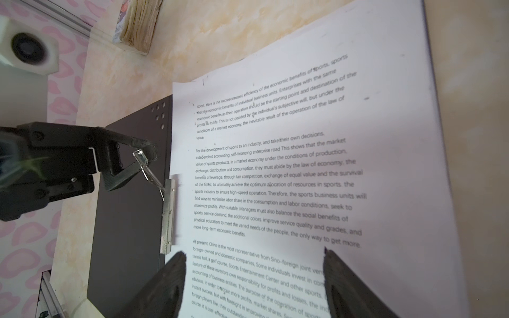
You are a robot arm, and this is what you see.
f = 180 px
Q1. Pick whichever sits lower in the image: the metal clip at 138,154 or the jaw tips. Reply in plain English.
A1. The jaw tips are lower in the image.

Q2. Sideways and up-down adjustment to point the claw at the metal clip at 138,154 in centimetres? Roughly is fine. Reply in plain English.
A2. Translate 11 centimeters left and 1 centimeter up.

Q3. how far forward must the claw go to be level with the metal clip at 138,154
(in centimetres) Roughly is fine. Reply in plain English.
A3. Close to 10 centimeters.

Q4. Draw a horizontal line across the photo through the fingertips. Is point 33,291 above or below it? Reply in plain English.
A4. In the photo, point 33,291 is below the fingertips.

